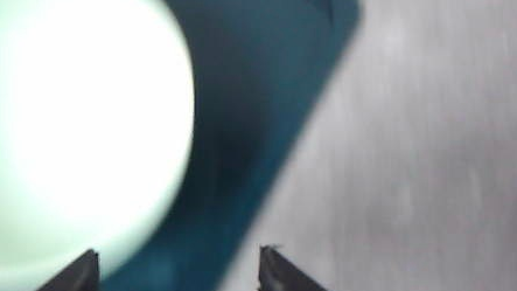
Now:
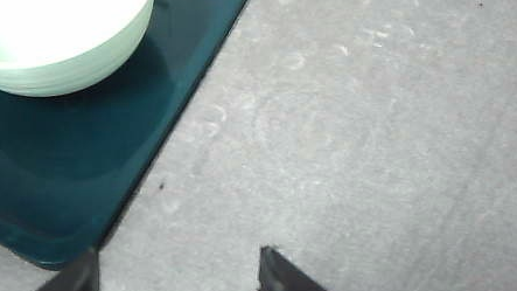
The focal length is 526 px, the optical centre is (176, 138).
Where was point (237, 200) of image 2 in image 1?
out of view
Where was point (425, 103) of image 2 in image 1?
out of view
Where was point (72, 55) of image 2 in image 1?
out of view
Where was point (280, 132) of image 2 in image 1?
out of view
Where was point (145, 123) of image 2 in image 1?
out of view
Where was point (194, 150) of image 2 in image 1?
out of view
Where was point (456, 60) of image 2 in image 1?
out of view
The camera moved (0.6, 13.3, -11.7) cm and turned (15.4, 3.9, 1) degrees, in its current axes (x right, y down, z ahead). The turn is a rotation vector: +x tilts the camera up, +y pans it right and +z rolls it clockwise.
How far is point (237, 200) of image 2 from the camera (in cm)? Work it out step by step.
Match in image 1: out of view, so can't triangulate
Depth ≈ 28.0 cm
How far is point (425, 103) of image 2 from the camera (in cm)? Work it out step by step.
Match in image 1: out of view, so can't triangulate
Depth ≈ 30.4 cm
